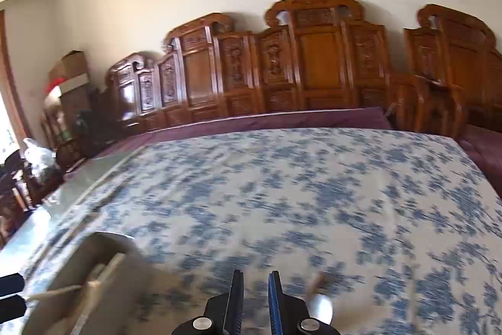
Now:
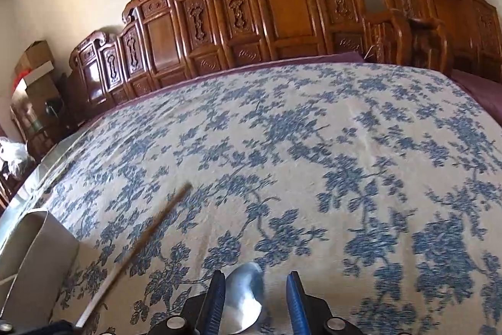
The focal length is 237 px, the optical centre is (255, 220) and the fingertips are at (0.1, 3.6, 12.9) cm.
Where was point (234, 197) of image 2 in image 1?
[298, 248]
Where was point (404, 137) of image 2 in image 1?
[417, 208]
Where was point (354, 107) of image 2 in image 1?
[381, 180]
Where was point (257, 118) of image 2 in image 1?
[306, 182]
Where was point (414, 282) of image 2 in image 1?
[415, 310]
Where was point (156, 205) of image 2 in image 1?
[232, 247]
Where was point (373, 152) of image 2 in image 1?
[395, 221]
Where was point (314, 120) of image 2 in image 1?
[351, 190]
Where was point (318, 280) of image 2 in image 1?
[357, 307]
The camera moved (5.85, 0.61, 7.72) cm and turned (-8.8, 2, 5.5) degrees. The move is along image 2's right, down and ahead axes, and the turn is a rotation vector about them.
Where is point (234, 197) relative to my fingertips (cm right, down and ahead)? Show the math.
Match in image 1: (298, 248)
Lens distortion: small
With the camera's turn undone = (298, 248) rotated by (8.8, -2, -5.5) degrees = (290, 208)
Disparity in x = 290 - 234 = 56 px
Pixels from centre = 290 - 255 = 35 px
Depth = (focal length × move right - pixels from centre × move ahead) / disparity = (237 × 5.85 - 35 × 7.72) / 56 = (1386.45 - 270.2) / 56 = 1116.25 / 56 = 19.9 cm
Right of the camera = (x - centre x) × depth / focal length = (234 - 255) × 19.9 / 237 = -1.8 cm
Down from the camera = (y - centre y) × depth / focal length = (197 - 220) × 19.9 / 237 = -1.9 cm
From the fingertips = (right, down, depth) - fingertips = (-1.8, -1.9, 19.9) - (0.1, 3.6, 12.9) = (-1.9, -5.5, 7.0) cm
Between the fingers? no
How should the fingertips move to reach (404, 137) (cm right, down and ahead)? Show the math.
Match in image 1: (417, 208)
Lens distortion: too large to triangulate
Estimated depth ≈ 19.8 cm
Right of the camera ≈ 15.4 cm
Down from the camera ≈ -8.7 cm
From the fingertips = (right, down, depth) - fingertips = (15.4, -8.7, 19.8) - (0.1, 3.6, 12.9) = (15.3, -12.3, 6.9) cm
Between the fingers? no
